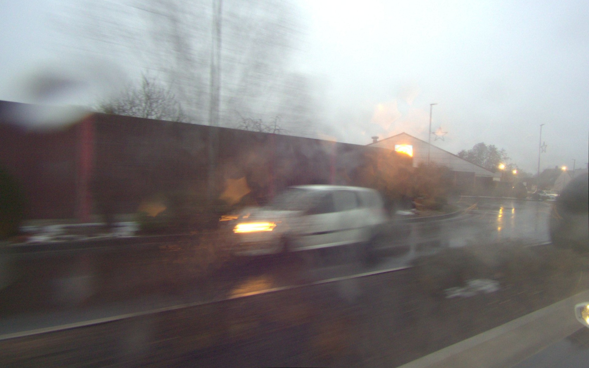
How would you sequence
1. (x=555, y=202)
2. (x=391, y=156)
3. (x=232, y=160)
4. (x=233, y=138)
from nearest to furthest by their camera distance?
(x=233, y=138)
(x=232, y=160)
(x=555, y=202)
(x=391, y=156)

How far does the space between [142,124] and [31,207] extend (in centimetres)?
851

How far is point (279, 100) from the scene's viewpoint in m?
2.71

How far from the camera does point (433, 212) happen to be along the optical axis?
13.8m

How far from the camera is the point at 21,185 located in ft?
24.0

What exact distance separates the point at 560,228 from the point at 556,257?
1865mm

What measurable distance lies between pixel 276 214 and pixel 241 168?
1.66 feet

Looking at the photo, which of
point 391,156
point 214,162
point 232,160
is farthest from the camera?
point 391,156

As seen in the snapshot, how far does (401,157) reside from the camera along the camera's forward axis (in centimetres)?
1687

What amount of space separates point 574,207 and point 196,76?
788cm

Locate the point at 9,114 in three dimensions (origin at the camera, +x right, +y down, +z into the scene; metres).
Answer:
(-7.49, -1.79, 7.87)

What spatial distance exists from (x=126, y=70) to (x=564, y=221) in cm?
829

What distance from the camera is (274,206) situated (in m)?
2.21

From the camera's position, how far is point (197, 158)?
2.15 metres

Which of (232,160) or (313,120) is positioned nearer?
(232,160)

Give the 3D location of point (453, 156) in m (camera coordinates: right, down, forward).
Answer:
(21.50, -3.88, 41.42)

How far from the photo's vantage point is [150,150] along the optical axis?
2.01m

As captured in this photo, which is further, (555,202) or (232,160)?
(555,202)

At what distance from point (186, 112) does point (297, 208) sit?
3.41 ft

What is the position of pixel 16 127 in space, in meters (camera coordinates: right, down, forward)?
(-7.39, -1.48, 7.96)

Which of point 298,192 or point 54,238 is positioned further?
point 54,238

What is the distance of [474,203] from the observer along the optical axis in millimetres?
34622

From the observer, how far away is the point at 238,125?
2.11 m
